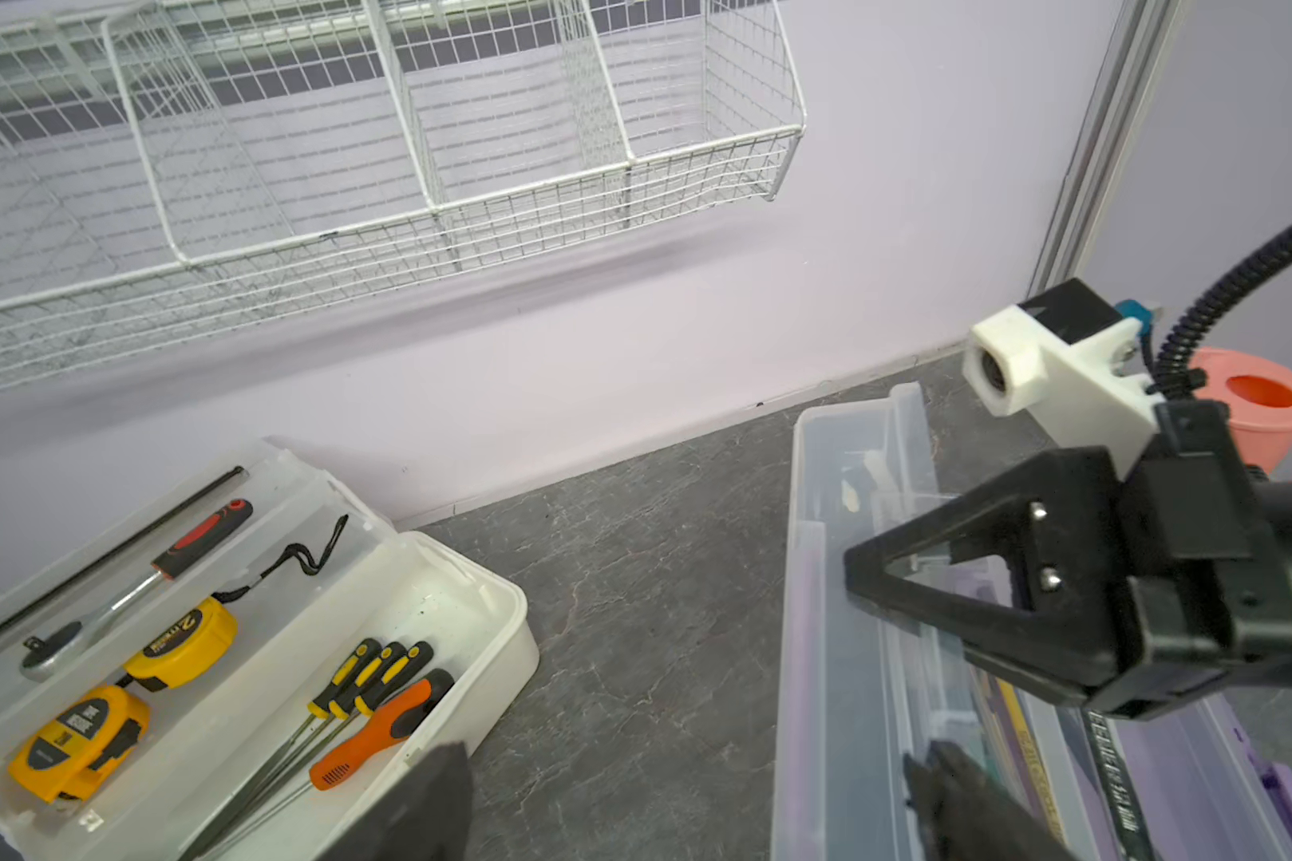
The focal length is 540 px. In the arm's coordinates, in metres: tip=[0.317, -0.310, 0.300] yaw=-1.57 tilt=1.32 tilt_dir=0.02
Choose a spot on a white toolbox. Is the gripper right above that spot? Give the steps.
White toolbox: pixel (481, 612)
Where the gripper would land: below the picture
Offset right in the picture: about -0.190 m
Offset up in the picture: about 0.231 m
Picture right, in the arm's axes = (cos(yaw), sin(yaw)) = (cos(-1.57), sin(-1.57)) = (0.001, -1.000)
Picture up, in the arm's axes = (-sin(yaw), cos(yaw)) = (1.000, 0.001)
Move = offset right * picture right + offset up * picture up = -0.190 * (0.001, -1.000) + 0.231 * (1.000, 0.001) = (0.231, 0.190) m
New position = tip + move = (0.317, -0.310) + (0.231, 0.190) = (0.548, -0.120) m
Distance to move = sqrt(0.231^2 + 0.190^2) = 0.299 m
Lined up (within 0.02 m)? 0.299 >= 0.02, so no
